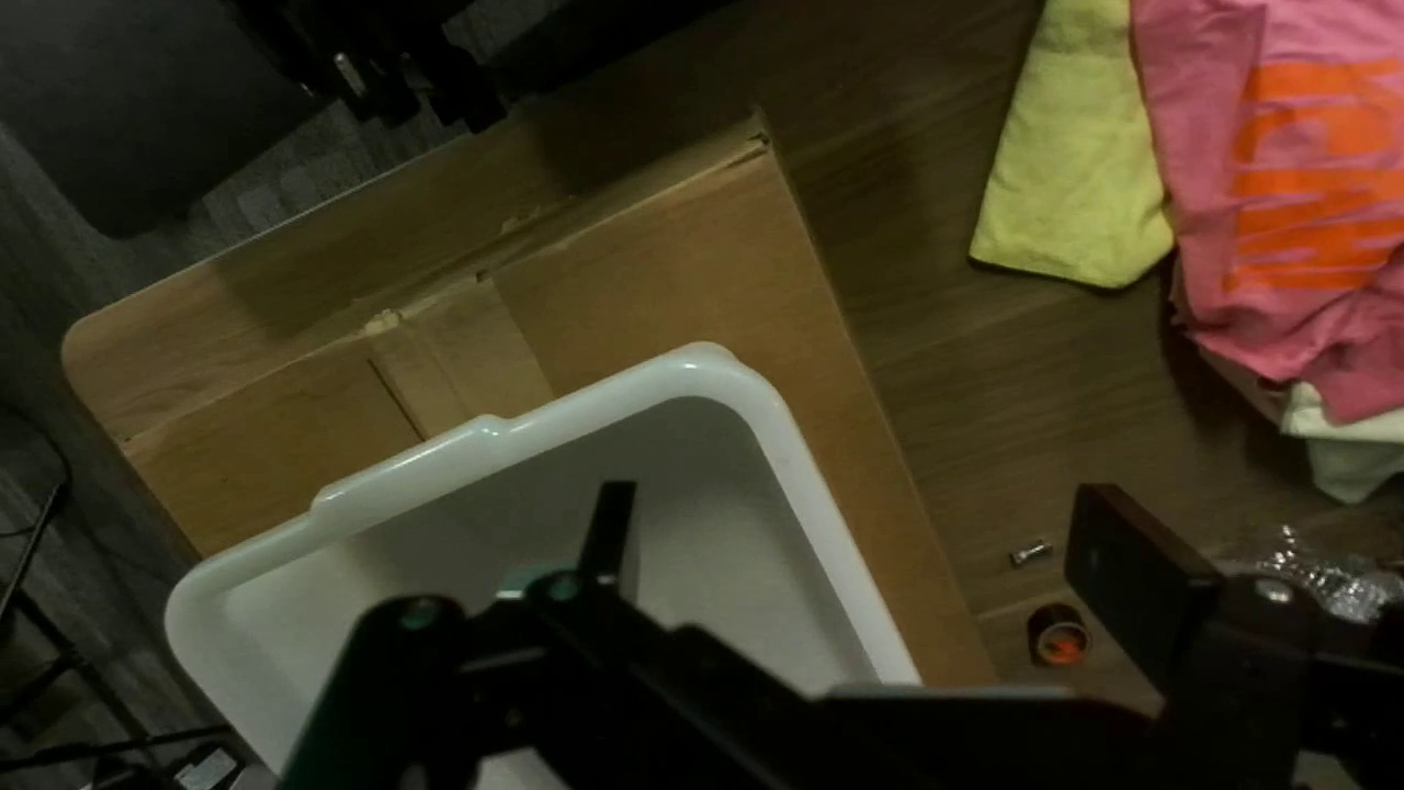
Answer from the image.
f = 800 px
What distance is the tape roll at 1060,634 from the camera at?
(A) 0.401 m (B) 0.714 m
B

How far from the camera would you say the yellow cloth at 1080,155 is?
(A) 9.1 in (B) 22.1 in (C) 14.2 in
B

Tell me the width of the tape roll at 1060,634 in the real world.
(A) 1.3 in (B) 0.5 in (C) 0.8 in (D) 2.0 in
D

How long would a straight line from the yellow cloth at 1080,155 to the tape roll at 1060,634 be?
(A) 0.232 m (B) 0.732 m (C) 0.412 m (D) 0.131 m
C

